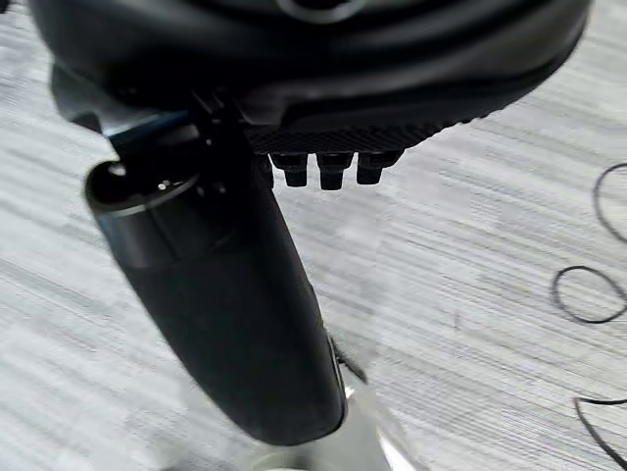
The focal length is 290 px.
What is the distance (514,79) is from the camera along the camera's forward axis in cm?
5.7

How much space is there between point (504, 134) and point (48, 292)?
1.177 metres

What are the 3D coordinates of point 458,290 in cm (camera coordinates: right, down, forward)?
(32.1, 10.0, 65.0)

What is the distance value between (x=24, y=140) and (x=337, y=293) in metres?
1.003

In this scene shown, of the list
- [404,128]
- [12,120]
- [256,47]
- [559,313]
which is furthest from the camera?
[12,120]

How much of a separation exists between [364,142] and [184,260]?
0.052m

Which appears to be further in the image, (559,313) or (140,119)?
(559,313)

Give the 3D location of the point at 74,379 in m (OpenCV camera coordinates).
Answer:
(-0.545, 0.307, 0.676)

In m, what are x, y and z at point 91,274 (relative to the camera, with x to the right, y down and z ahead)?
(-0.543, 0.071, 0.726)

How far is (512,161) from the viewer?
69.3 centimetres

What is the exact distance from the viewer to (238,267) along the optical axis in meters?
0.069

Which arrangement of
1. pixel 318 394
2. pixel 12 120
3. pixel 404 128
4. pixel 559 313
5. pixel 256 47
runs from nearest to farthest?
1. pixel 256 47
2. pixel 404 128
3. pixel 318 394
4. pixel 559 313
5. pixel 12 120

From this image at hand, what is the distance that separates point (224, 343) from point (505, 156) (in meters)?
0.816

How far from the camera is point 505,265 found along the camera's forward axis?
653mm

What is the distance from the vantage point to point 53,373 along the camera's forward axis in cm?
68.7

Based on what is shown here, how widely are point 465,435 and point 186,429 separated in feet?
1.878

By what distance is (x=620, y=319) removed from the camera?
608 millimetres

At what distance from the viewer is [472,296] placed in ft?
2.116

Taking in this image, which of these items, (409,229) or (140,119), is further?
(409,229)

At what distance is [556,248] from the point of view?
65.0 cm

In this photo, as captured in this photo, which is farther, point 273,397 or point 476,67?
point 273,397

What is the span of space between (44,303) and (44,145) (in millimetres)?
450

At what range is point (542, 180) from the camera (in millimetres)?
680
